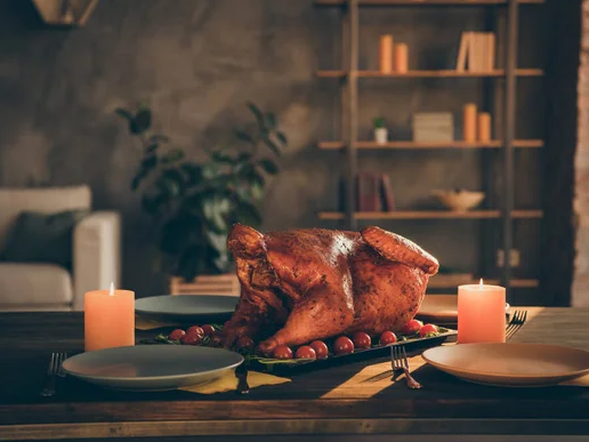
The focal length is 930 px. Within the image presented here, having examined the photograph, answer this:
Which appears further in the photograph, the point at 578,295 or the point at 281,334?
the point at 578,295

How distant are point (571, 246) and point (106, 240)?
2292mm

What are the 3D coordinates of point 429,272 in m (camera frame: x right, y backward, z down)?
(0.25, -1.70, 0.09)

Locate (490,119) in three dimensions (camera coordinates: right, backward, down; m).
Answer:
(1.07, -5.09, -0.56)

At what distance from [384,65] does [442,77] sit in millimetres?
457

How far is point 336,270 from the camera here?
1.61m

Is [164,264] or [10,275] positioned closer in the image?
[10,275]

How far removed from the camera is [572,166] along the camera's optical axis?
4685mm

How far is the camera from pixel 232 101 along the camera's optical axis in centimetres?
514

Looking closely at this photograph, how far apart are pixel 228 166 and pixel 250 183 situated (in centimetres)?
50

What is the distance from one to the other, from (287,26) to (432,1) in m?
0.83

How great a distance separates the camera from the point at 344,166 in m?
5.13

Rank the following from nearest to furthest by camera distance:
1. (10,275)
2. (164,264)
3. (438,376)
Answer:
1. (438,376)
2. (10,275)
3. (164,264)

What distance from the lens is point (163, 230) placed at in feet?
15.6

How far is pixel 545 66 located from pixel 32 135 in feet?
9.35

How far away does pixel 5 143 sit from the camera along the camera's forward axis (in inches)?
202

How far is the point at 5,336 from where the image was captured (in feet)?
5.88

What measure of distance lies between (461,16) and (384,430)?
4129 mm

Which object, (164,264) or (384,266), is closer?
(384,266)

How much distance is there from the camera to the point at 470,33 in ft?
15.7

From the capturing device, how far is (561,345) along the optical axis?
1668 mm

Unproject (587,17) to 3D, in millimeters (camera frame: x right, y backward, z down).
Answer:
(1435, -4547, -996)

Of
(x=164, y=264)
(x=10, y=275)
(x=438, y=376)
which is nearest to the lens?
(x=438, y=376)
